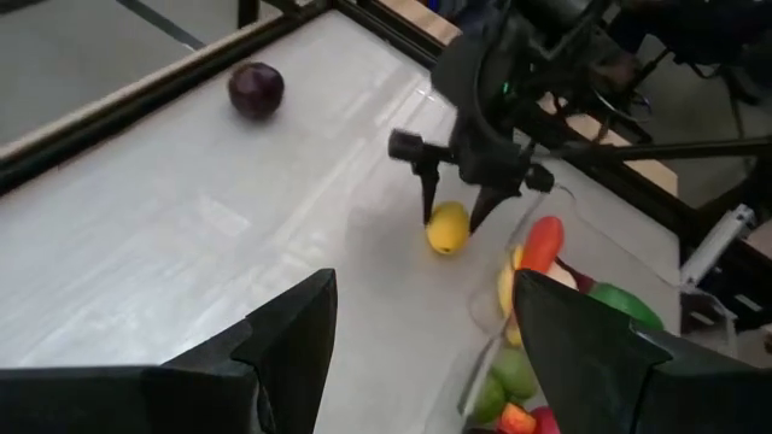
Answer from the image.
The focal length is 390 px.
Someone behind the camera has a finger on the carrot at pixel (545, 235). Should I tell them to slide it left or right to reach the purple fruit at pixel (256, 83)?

left

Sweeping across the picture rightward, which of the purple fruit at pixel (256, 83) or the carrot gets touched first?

the purple fruit

